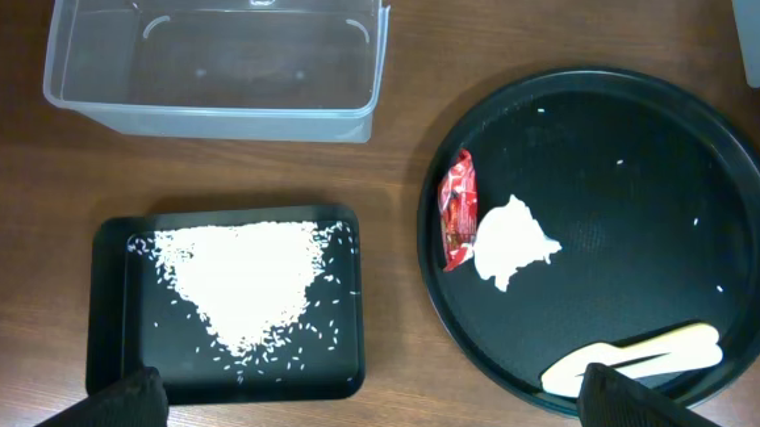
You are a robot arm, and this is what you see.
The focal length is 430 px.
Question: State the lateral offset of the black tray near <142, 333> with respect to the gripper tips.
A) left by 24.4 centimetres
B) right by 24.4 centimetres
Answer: A

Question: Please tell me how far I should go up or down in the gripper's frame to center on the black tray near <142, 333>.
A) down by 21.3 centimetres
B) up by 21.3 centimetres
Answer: A

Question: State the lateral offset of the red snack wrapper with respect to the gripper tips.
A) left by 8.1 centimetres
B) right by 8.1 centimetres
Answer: B

